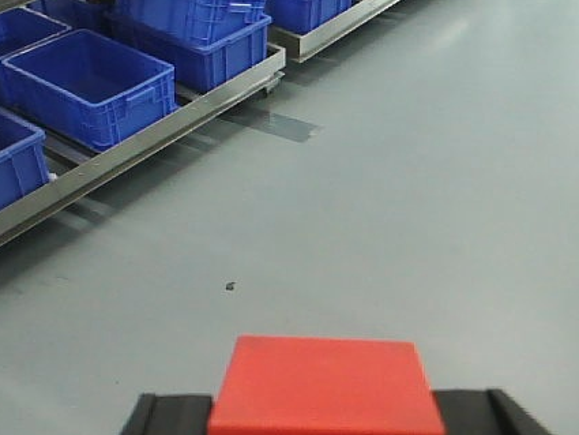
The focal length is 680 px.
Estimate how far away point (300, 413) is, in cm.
9.9
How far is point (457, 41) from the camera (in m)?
2.918
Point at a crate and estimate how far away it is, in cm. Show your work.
Position in the image: (90, 86)
Edges: (12, 55), (159, 118)
Size in pixels = sqrt((159 - 12)^2 + (118 - 55)^2) = 160 px
True size ≈ 47.4 cm
Depth = focal length * true size / size in pixels = 680 * 47.4 / 160 = 201.4 cm
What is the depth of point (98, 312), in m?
1.746
